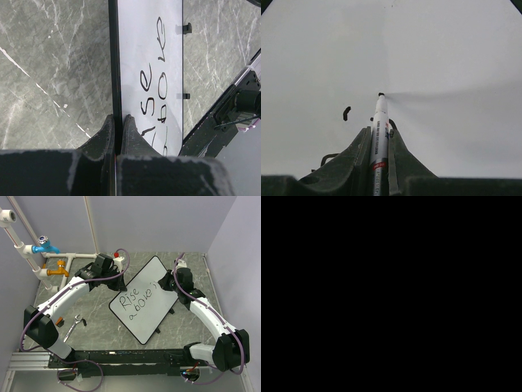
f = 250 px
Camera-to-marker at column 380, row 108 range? 16.7 centimeters
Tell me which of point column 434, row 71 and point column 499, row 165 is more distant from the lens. point column 499, row 165
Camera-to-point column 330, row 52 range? 17.8 centimeters
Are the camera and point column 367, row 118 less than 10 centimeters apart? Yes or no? no
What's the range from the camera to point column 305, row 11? 16.8 centimeters
